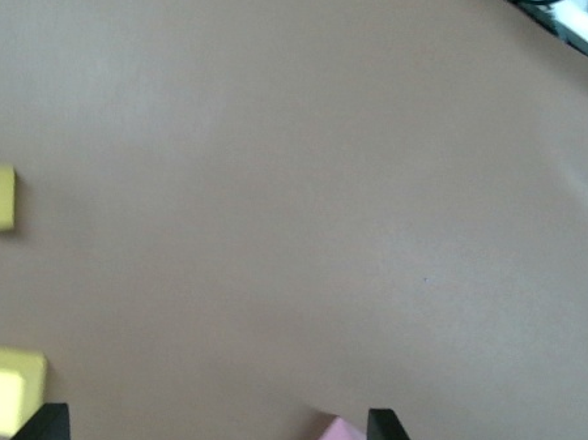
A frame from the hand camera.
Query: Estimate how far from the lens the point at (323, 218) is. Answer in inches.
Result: 21.9 in
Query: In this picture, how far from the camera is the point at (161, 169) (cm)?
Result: 53.1 cm
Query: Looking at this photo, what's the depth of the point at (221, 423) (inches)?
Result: 21.7 in
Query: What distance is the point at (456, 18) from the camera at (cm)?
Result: 56.5 cm
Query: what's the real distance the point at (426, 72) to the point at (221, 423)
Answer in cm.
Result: 44.6 cm
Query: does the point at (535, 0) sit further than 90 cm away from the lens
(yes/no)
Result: no
